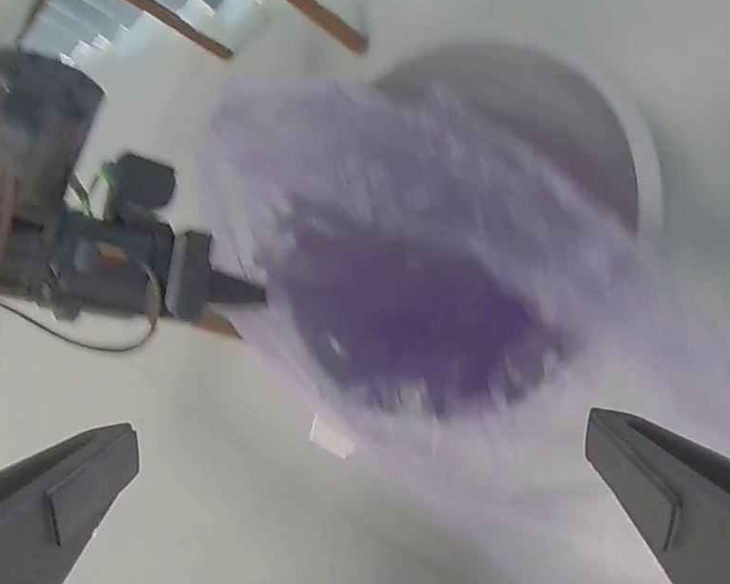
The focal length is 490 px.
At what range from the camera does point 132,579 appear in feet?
2.373

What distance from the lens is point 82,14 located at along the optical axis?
1.101 metres

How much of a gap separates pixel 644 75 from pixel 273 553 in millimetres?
660

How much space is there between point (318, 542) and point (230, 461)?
171 millimetres

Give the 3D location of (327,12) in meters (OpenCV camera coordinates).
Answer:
(-0.049, -0.356, 0.564)

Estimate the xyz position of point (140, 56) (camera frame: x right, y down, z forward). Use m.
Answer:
(-0.603, -0.601, 1.127)

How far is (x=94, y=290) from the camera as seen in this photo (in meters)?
0.258

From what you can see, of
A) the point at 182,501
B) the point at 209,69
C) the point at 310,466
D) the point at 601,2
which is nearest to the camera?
the point at 601,2

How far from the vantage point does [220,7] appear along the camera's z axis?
0.911 m

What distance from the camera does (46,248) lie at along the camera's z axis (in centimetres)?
24.1

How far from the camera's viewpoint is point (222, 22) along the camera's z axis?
89.6 cm

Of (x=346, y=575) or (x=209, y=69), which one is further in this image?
(x=209, y=69)

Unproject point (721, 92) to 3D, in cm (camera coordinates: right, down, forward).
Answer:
(32.2, -16.5, 35.4)

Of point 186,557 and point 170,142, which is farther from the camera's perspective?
point 170,142

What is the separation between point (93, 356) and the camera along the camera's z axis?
933mm

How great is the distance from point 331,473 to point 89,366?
658 mm

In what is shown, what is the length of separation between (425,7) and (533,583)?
0.659 m

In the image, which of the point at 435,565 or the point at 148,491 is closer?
the point at 435,565

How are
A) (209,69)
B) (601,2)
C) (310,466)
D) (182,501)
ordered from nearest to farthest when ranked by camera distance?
(601,2), (310,466), (182,501), (209,69)

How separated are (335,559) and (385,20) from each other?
0.681m

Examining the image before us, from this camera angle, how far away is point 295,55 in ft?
2.401

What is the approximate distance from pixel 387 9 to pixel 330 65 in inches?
4.65

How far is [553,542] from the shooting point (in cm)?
39.2
